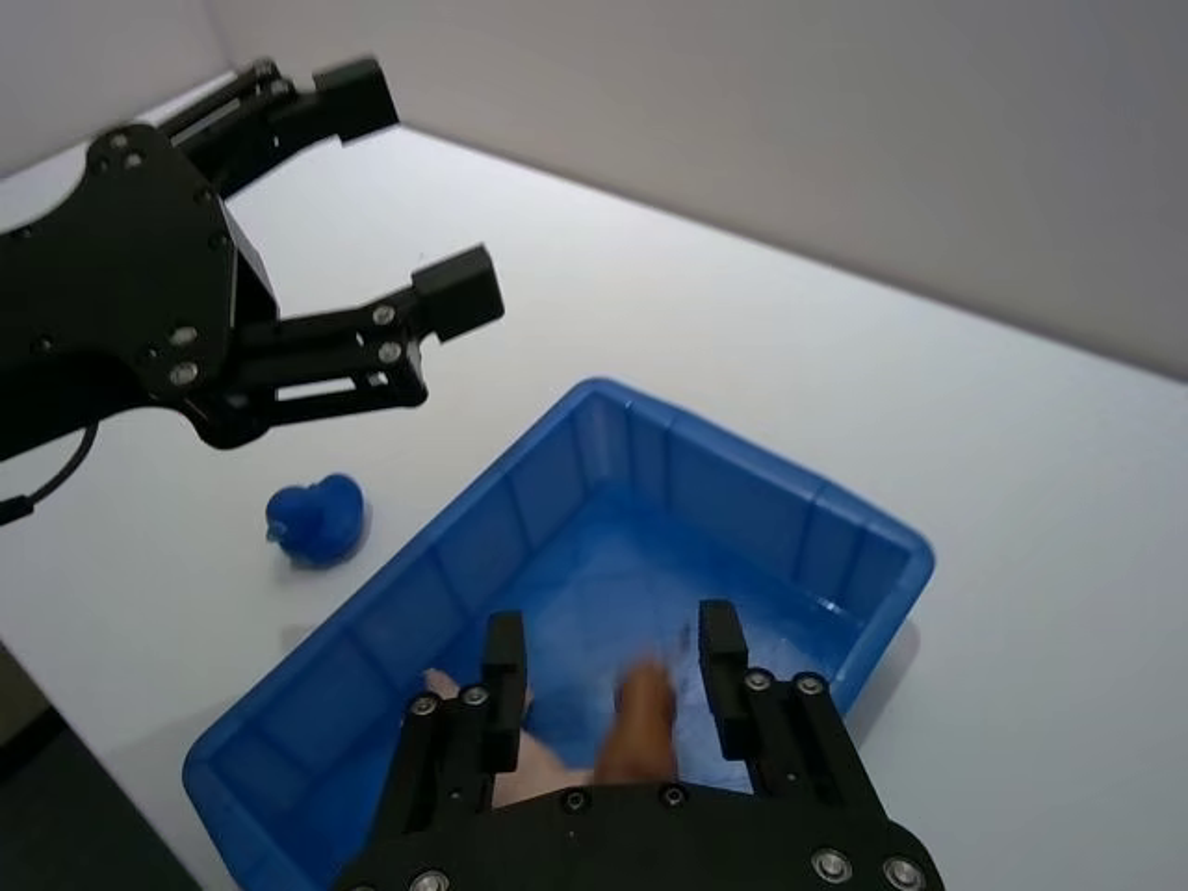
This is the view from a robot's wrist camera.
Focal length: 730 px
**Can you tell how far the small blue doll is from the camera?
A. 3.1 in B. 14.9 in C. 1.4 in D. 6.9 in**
B

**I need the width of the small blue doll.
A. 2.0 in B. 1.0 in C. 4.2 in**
A

